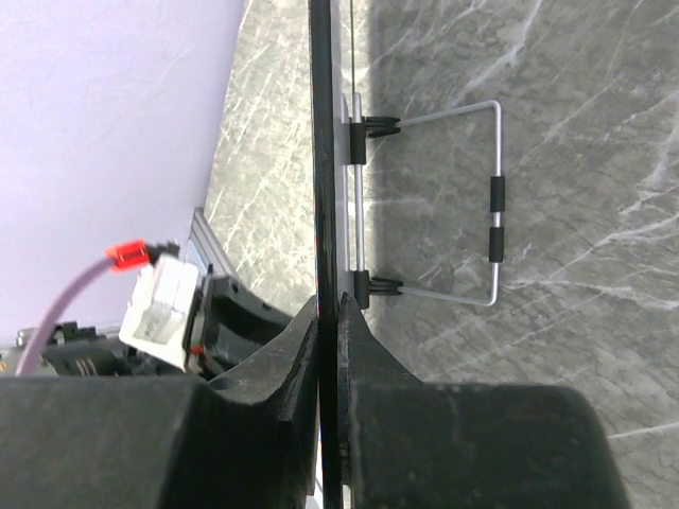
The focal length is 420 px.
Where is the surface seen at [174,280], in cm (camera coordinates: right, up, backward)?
(-10.5, -1.7, -25.2)

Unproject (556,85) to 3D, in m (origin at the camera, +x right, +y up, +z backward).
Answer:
(0.137, 0.110, -0.270)

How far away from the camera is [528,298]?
0.968 ft

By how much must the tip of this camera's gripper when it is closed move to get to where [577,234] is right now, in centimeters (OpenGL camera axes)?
(15.3, 3.0, -11.7)

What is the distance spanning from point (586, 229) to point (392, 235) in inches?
6.90

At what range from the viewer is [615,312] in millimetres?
252

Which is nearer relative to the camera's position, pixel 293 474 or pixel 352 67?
pixel 293 474

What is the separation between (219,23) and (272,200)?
0.300m

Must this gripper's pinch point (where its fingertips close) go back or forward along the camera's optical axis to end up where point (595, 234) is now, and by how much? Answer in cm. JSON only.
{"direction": "forward", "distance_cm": 10.9}

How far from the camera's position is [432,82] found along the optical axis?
1.145 feet

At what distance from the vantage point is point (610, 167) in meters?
0.249

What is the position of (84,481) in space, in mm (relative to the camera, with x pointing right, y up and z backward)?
(-19, -16, -29)

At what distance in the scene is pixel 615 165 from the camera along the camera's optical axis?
0.809ft

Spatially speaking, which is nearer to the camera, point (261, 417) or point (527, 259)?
point (261, 417)

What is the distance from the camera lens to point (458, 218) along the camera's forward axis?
1.106 feet

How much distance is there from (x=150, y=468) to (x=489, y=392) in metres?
0.026

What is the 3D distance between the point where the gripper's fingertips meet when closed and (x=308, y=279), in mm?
372

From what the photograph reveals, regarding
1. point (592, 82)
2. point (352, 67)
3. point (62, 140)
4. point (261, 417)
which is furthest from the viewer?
point (62, 140)

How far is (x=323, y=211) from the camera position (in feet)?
0.383

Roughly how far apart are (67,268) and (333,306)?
31.87 inches

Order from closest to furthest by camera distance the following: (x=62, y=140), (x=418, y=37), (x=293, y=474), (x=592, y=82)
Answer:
1. (x=293, y=474)
2. (x=592, y=82)
3. (x=418, y=37)
4. (x=62, y=140)

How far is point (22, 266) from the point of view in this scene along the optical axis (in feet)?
2.308

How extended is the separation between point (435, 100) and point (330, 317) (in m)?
0.284

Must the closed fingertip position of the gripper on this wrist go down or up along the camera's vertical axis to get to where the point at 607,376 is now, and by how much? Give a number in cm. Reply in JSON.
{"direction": "down", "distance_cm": 5.9}

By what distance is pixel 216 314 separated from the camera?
297 mm

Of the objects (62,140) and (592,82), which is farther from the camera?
(62,140)

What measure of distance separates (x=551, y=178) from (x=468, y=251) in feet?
0.275
